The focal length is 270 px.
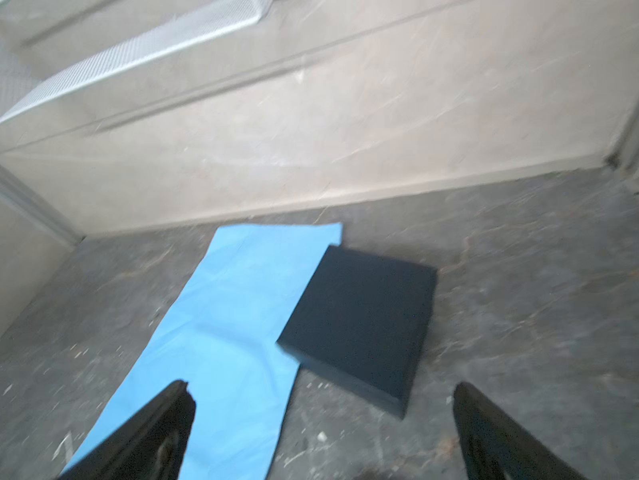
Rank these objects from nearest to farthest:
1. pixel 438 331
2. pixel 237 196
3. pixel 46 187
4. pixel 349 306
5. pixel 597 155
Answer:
pixel 349 306 < pixel 438 331 < pixel 597 155 < pixel 237 196 < pixel 46 187

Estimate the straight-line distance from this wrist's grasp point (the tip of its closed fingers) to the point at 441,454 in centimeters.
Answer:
23.1

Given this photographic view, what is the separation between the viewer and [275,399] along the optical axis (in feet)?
1.049

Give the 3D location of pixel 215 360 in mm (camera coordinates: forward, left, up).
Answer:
(375, 144, -155)

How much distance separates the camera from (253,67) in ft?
1.292

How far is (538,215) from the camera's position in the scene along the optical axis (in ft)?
1.211

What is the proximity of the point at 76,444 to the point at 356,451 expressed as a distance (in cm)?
37.1

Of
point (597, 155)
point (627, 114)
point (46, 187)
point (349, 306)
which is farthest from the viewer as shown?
point (46, 187)

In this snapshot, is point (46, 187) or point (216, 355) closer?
point (216, 355)

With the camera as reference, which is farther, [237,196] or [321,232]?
[237,196]

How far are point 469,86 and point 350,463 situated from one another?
1.449 feet

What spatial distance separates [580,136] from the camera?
369mm

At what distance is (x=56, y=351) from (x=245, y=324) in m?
0.367

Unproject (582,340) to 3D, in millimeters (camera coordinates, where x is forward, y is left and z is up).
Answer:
(268, -269, -95)

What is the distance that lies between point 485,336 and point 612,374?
0.104 m

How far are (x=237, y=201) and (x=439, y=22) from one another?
447mm

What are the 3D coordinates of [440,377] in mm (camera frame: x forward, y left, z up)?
(285, -130, -137)

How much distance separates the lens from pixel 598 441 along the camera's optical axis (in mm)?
223

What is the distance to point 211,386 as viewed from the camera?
354mm

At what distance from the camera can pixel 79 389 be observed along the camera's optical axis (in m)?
0.413

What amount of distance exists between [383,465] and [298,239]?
12.33 inches

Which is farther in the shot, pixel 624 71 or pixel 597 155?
pixel 597 155

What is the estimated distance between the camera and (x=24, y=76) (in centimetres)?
46.1

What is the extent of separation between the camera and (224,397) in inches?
13.34

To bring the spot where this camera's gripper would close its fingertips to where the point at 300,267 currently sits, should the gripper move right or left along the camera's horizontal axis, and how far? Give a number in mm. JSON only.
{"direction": "left", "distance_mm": 34}

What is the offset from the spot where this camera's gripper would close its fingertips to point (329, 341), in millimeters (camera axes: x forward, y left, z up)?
(169, -7, -42)

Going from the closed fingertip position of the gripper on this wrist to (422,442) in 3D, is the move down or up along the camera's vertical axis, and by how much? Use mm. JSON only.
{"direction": "down", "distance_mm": 131}
